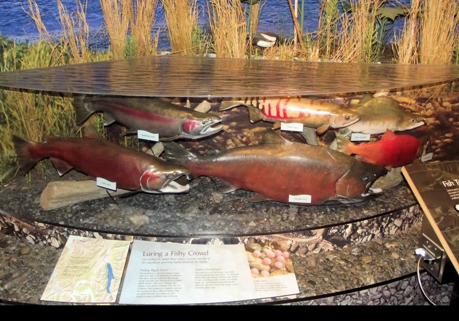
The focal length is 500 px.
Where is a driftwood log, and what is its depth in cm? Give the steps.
Pixel: (73, 193)
Opposite edges: (39, 197), (131, 190)
Size in the image = sqrt((131 - 39)^2 + (197 - 190)^2) = 92 px
Physical size: about 38.0 cm
Distance from the camera = focal length * physical size / size in the image = 500 * 38.0 / 92 = 206.5 cm
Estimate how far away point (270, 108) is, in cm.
204.4
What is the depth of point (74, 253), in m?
1.963
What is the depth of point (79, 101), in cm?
204.6
